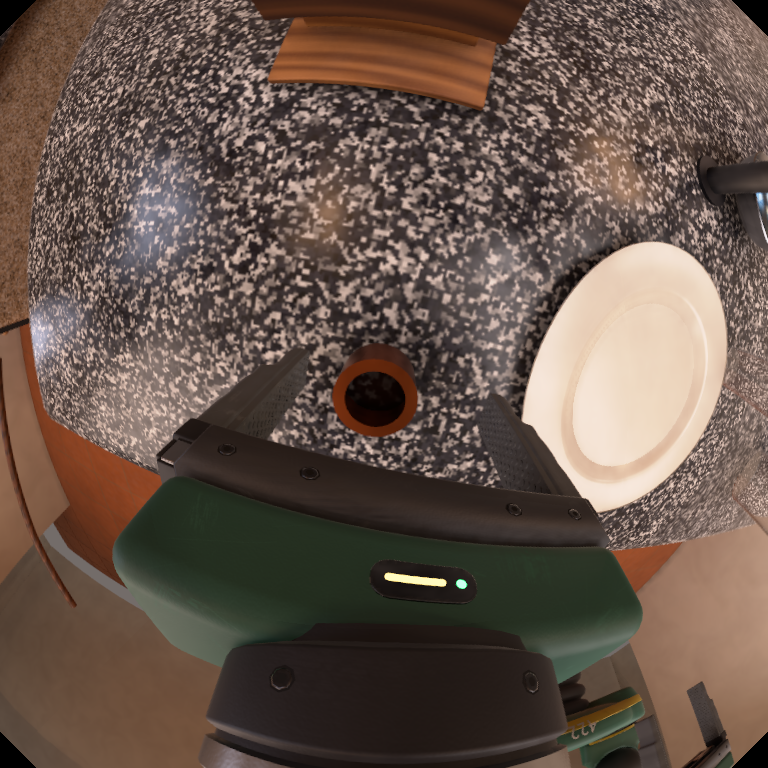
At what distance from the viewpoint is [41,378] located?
260mm

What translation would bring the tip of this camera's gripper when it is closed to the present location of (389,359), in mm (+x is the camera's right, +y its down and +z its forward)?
(-4, -19, 11)

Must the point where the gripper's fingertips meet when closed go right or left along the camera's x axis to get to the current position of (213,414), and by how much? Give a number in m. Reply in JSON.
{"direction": "left", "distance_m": 0.066}

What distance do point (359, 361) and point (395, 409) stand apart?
0.217 feet

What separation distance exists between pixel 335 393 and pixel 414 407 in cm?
5.2

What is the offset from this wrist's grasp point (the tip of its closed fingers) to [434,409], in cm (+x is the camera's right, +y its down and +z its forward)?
(3.3, 1.7, 6.2)

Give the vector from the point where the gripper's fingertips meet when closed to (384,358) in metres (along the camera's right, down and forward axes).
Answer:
(-0.008, -0.019, 0.010)

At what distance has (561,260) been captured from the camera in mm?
198

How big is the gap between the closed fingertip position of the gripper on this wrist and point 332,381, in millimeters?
75

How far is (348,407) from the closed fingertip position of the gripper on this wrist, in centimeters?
6.0

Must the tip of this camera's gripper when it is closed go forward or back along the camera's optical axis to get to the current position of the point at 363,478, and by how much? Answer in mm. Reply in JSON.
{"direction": "back", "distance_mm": 116}

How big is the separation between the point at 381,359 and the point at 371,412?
6.6cm

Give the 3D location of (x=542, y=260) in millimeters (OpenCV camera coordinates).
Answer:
(118, -92, 199)

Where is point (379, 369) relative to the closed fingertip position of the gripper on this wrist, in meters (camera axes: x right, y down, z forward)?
(-0.011, -0.012, 0.009)

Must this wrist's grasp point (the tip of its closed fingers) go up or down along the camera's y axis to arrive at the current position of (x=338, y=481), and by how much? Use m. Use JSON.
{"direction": "down", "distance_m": 0.018}

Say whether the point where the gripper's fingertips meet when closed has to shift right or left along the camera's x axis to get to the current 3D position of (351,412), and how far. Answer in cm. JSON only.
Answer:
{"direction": "left", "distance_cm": 3.2}

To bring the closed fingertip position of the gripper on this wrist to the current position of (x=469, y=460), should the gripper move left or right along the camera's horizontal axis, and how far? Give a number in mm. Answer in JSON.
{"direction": "right", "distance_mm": 68}

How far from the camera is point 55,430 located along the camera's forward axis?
147.6cm

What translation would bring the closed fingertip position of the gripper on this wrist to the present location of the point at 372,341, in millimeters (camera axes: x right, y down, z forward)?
(-16, -35, 43)

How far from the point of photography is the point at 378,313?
221 millimetres
